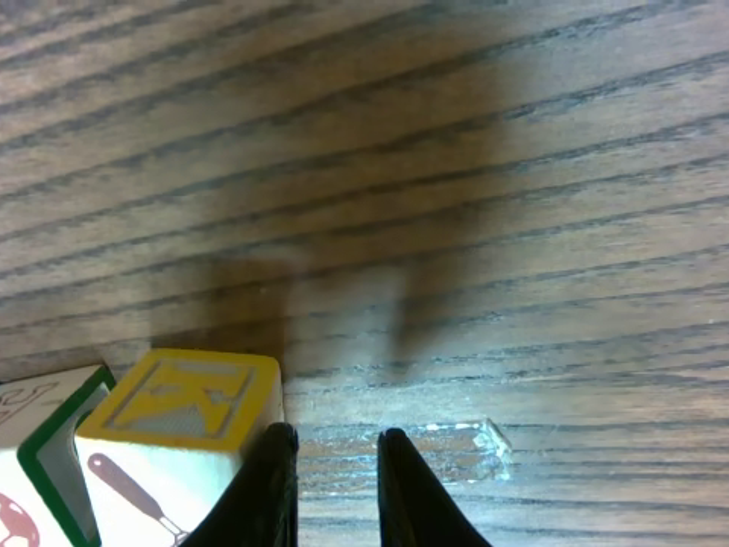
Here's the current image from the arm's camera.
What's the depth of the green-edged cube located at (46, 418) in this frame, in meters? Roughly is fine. around 0.09 m
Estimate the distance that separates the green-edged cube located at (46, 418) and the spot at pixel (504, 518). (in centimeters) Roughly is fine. around 11 cm
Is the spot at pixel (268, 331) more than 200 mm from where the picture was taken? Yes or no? no
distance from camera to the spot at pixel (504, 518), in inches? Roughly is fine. around 5 in
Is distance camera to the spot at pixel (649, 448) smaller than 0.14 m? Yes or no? yes
